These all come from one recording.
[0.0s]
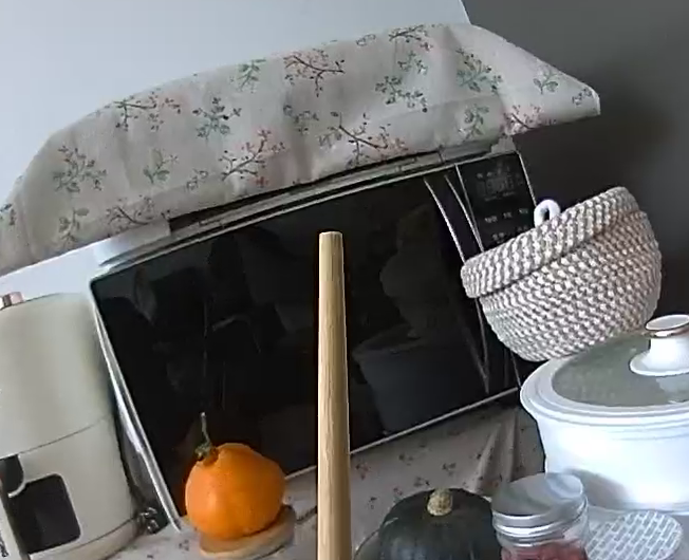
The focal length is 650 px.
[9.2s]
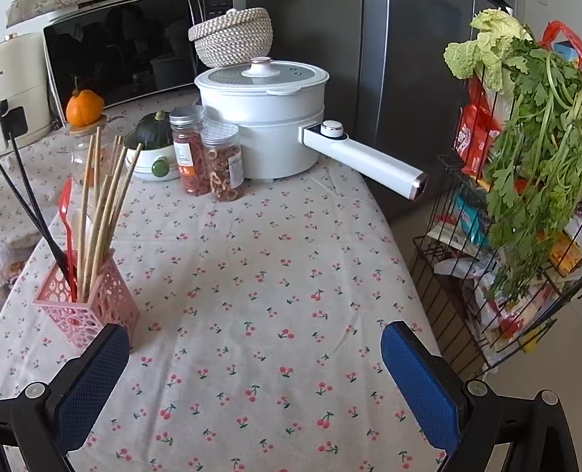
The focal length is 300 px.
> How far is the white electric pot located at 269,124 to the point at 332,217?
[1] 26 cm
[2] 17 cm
[2] 17 cm
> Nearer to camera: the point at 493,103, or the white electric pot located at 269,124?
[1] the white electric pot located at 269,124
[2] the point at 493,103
[2] the point at 493,103
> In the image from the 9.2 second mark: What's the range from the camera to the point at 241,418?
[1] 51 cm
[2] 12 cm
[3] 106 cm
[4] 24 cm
[4] 24 cm
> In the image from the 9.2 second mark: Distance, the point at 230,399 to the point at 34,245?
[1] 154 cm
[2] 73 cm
[2] 73 cm
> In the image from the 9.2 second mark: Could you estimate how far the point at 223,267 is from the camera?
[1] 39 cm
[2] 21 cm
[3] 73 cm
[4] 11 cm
[1] 39 cm
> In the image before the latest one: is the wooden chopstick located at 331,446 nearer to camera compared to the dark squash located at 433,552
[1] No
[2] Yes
[2] Yes
